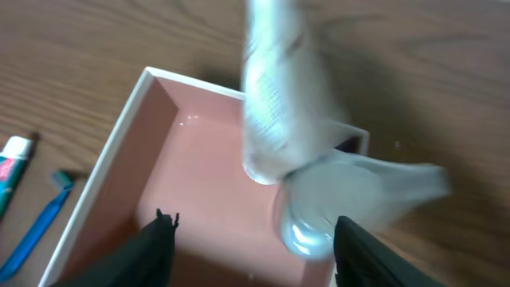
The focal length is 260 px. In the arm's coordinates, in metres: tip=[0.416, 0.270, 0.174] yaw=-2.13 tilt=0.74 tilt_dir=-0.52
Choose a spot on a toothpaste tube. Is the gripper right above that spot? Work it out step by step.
Toothpaste tube: at (14, 154)
Going straight down, the gripper lands at: (259, 230)
Error right in the image ≈ -0.262 m
Error up in the image ≈ 0.076 m
Image right, in the arm's axes = (cos(yaw), sin(yaw)) = (cos(-2.13), sin(-2.13)) = (-0.531, -0.848)
Image up, in the arm's axes = (-sin(yaw), cos(yaw)) = (0.848, -0.531)
Move = error right * image right + error up * image up = -0.262 * (-0.531, -0.848) + 0.076 * (0.848, -0.531) = (0.204, 0.182) m
Goal = tip + move = (0.416, 0.270) + (0.204, 0.182) = (0.620, 0.452) m
Distance to move = sqrt(0.204^2 + 0.182^2) = 0.273 m
Lined up (within 0.02 m)? 0.273 >= 0.02, so no
